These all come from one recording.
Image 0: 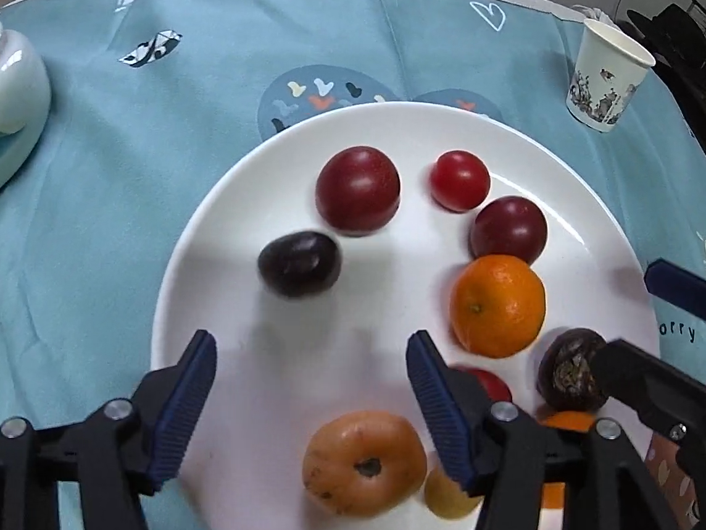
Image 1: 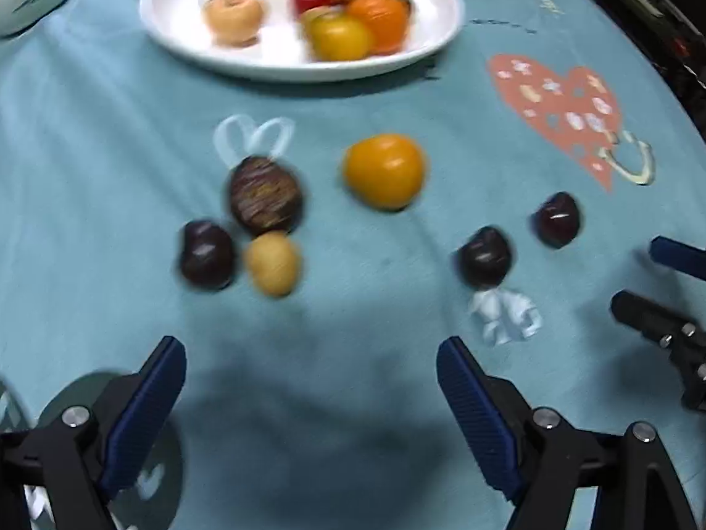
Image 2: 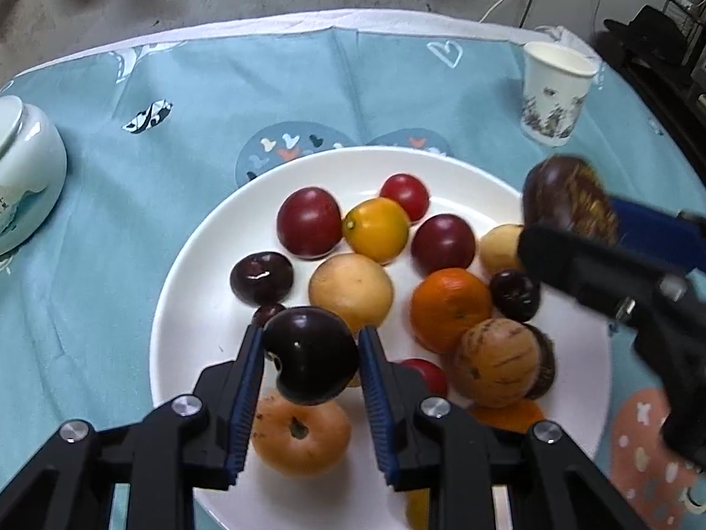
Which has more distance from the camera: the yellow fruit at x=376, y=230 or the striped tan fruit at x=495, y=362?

yellow fruit

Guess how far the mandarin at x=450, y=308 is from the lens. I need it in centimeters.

17.4

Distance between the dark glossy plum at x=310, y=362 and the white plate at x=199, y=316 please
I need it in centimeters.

10.7

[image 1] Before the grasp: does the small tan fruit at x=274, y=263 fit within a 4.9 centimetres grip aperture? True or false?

True.

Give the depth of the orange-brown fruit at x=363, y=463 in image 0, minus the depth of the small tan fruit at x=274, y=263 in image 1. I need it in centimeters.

-5.0

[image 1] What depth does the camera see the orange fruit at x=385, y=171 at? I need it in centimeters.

17.7

